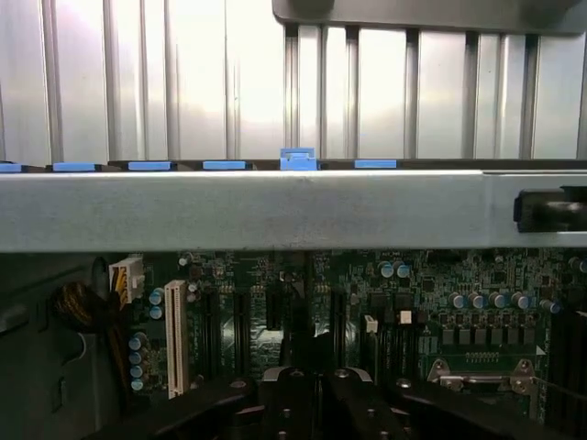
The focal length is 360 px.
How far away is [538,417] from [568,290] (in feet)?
0.289

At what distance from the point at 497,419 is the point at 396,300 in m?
0.143

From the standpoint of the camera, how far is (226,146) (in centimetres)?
24.1

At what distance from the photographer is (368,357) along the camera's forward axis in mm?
229

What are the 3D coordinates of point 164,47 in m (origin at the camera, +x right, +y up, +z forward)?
(-0.084, 0.117, 0.235)

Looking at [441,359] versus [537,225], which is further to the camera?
[441,359]

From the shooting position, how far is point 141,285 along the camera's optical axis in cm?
22.5

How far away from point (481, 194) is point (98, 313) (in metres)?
0.169

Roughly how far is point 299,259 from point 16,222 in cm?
16.8

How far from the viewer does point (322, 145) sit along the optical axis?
0.237m

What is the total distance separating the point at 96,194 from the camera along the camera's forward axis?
7.5 centimetres

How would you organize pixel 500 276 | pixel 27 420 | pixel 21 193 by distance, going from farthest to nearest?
pixel 500 276 → pixel 27 420 → pixel 21 193

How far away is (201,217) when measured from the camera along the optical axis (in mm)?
76

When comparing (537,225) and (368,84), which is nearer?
(537,225)

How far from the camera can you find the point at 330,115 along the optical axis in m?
0.236

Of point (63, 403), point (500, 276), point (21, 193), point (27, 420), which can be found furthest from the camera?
point (500, 276)

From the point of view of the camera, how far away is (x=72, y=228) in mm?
76

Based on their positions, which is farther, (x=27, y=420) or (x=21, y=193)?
(x=27, y=420)

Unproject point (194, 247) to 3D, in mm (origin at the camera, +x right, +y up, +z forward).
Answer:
(-21, -5, 77)

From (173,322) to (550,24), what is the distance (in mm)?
306

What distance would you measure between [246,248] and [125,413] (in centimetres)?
21.6

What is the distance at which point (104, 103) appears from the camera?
237 millimetres

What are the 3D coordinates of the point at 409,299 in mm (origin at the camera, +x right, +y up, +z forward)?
(73, -47, 226)
